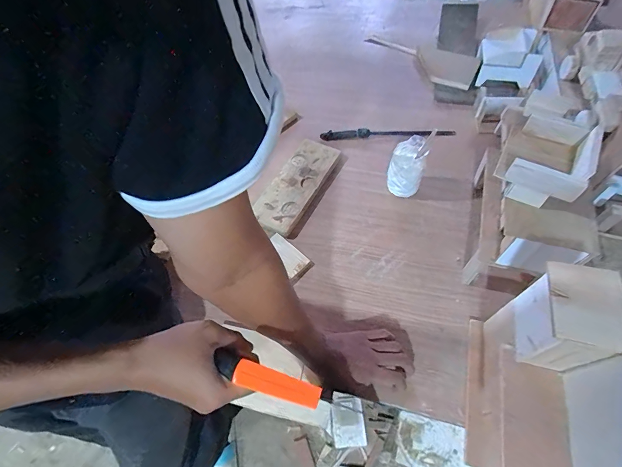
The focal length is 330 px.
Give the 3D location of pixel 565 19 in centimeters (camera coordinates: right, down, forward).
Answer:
(61.9, -52.0, 80.5)

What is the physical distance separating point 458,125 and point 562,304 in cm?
55.5

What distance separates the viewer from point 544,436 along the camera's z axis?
0.353 meters

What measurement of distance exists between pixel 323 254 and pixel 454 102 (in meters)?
0.510

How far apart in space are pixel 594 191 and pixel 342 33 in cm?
85.6

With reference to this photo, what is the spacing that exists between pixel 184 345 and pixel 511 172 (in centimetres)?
43.4

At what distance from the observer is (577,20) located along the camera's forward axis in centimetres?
78.3

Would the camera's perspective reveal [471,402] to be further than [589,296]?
Yes

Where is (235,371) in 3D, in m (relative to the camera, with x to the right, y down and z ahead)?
(-0.066, 0.120, 0.288)

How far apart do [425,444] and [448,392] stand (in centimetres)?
7.7

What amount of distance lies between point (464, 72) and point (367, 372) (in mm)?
766

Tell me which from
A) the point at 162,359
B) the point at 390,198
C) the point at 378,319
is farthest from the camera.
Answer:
the point at 390,198

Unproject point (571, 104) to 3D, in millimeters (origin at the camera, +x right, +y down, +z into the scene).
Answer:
(519, -257, 660)

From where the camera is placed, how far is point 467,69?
0.829 metres

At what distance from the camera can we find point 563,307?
1.048 ft

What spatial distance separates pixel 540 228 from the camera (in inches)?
16.78

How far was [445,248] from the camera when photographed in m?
0.601

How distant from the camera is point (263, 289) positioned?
30.2 centimetres

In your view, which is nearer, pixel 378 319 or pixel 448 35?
pixel 378 319

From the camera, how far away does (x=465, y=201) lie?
0.653m

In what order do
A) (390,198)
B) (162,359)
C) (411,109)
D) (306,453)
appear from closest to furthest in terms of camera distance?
(162,359) < (390,198) < (411,109) < (306,453)

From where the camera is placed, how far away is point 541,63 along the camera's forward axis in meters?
0.741

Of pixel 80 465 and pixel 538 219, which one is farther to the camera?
pixel 80 465
